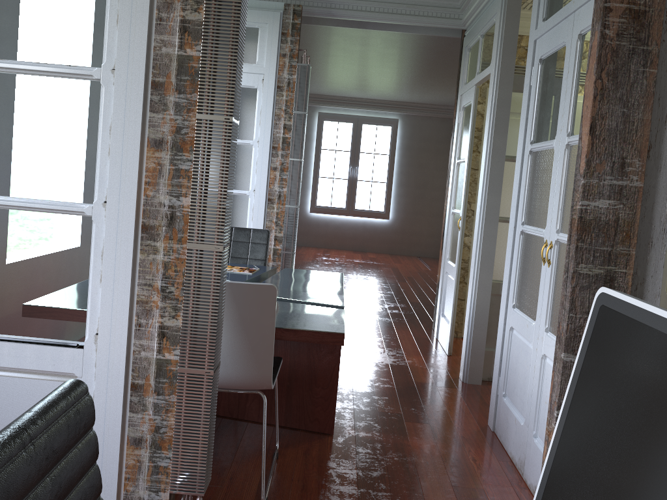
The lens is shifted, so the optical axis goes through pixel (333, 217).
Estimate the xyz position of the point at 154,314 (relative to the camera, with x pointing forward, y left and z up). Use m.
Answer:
(1.83, 0.57, -0.31)

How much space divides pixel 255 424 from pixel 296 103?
8.99 feet

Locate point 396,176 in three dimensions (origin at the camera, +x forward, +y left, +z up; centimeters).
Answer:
(1144, -125, 81)

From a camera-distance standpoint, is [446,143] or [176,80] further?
[446,143]

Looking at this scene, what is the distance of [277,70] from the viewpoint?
4.87 metres

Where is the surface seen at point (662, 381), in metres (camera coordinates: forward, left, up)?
(0.57, -0.33, -0.16)

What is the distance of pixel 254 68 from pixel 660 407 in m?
4.64

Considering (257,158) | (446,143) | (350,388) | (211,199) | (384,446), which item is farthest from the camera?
(446,143)

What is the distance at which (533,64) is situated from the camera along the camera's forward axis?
10.3ft

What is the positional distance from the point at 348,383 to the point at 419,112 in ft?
27.1

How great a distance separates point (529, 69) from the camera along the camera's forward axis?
315 centimetres

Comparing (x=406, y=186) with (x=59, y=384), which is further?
(x=406, y=186)

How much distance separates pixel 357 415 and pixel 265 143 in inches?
97.4

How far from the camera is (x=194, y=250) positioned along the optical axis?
5.89 feet

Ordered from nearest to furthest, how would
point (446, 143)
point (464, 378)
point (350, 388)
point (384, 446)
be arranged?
point (384, 446) → point (350, 388) → point (464, 378) → point (446, 143)

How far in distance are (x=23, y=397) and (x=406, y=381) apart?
264cm

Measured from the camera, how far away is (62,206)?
183 centimetres

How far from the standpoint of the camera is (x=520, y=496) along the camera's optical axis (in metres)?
2.57

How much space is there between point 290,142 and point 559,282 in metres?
2.87

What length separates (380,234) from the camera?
11.5 meters

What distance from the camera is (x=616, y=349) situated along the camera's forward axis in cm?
67

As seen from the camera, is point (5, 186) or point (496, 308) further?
point (496, 308)

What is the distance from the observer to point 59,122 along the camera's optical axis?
6.01 feet
